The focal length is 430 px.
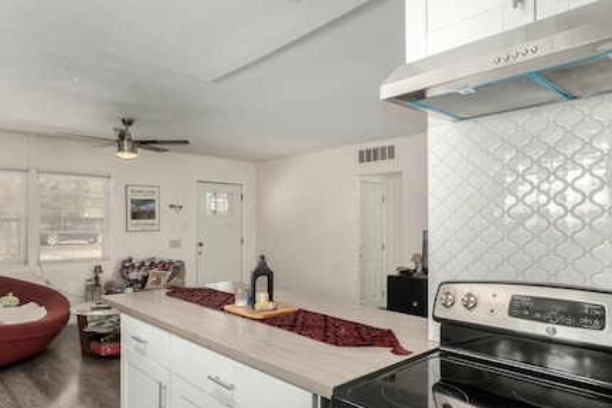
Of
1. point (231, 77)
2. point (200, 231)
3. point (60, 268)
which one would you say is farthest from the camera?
point (200, 231)

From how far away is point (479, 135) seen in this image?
1530 mm

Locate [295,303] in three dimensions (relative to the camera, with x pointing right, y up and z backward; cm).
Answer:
(-6, -52, -221)

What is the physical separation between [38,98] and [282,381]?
3.71 meters

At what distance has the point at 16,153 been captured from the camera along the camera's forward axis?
5.15m

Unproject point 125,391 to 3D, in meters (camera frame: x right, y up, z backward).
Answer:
(-0.95, -0.98, -2.20)

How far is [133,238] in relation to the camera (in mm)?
6145

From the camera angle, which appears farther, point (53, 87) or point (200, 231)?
point (200, 231)

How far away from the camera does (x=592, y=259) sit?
4.14ft

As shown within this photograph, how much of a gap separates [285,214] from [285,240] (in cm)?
43

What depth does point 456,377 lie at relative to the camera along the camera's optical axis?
1.17 metres

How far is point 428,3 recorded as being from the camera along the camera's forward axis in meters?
1.49

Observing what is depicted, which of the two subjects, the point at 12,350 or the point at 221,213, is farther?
the point at 221,213

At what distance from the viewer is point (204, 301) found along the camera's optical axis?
7.29 ft

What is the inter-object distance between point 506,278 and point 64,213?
5616 millimetres

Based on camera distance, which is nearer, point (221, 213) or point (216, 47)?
point (216, 47)

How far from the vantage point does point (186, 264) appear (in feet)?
22.1

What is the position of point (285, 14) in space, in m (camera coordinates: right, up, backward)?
(-0.11, 0.99, -2.32)

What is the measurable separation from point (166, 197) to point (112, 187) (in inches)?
32.2

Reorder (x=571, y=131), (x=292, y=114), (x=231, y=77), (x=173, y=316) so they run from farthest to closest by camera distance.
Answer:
(x=292, y=114) → (x=231, y=77) → (x=173, y=316) → (x=571, y=131)

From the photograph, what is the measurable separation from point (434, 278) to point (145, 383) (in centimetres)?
142

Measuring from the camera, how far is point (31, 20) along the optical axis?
2321 mm

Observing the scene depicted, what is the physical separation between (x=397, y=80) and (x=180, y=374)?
139cm
